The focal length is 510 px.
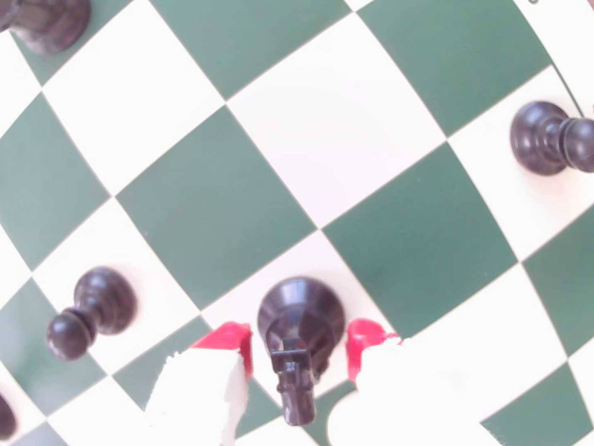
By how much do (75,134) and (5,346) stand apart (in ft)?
0.24

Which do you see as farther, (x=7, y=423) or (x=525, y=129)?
(x=7, y=423)

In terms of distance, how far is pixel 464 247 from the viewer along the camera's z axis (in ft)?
0.40

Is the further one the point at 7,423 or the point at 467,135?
the point at 7,423

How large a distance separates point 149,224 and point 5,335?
68mm

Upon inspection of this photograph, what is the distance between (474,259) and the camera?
0.397 ft

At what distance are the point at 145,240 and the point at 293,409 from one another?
0.06m

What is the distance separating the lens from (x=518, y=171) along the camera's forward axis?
0.12m

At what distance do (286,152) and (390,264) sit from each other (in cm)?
3.7

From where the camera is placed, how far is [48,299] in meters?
0.13

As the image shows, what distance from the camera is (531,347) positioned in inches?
4.93

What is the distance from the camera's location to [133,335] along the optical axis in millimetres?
130

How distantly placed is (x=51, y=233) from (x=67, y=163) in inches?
0.80

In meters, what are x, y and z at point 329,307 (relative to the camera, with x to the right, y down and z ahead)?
(0.008, 0.020, 0.120)

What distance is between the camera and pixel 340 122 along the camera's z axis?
116 mm

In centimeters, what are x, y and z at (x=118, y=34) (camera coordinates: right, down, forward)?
(-4.5, -4.8, 11.3)

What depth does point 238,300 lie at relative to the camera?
12.6cm

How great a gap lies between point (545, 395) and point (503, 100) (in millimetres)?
87

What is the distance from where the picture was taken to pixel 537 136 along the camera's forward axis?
106 mm

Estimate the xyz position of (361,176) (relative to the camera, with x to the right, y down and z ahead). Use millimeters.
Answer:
(15, -11, 118)
